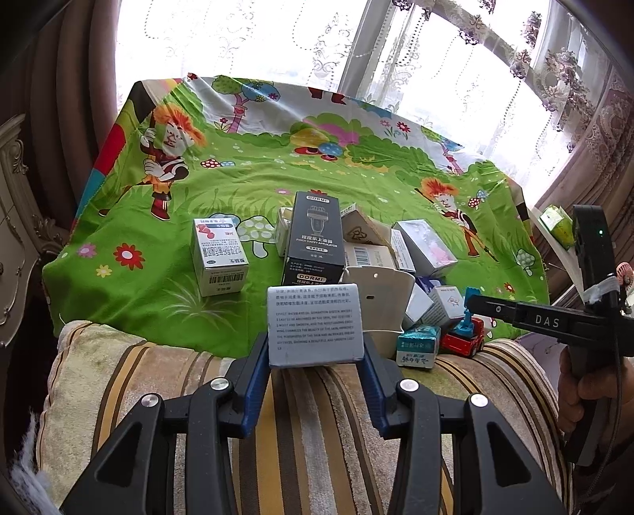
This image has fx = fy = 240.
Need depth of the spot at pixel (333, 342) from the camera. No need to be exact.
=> 100 mm
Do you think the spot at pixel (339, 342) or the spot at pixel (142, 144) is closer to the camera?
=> The spot at pixel (339, 342)
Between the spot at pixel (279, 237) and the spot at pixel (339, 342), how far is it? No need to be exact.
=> 184 mm
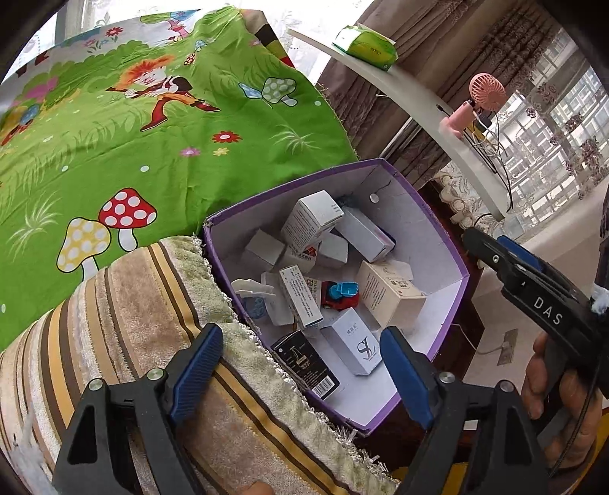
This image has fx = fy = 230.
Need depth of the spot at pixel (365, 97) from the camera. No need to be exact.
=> 843 mm
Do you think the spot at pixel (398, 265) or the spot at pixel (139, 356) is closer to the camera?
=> The spot at pixel (139, 356)
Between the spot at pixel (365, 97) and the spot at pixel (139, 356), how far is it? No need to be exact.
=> 1159 mm
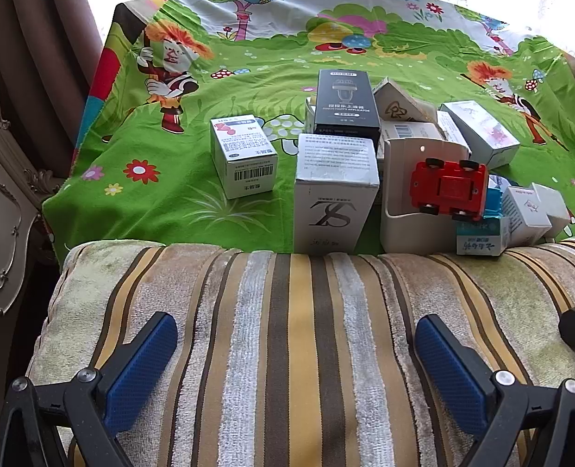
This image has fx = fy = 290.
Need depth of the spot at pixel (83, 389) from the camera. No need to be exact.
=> 56 mm
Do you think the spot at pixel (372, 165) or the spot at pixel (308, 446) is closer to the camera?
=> The spot at pixel (308, 446)
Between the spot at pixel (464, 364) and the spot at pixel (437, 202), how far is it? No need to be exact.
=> 119 mm
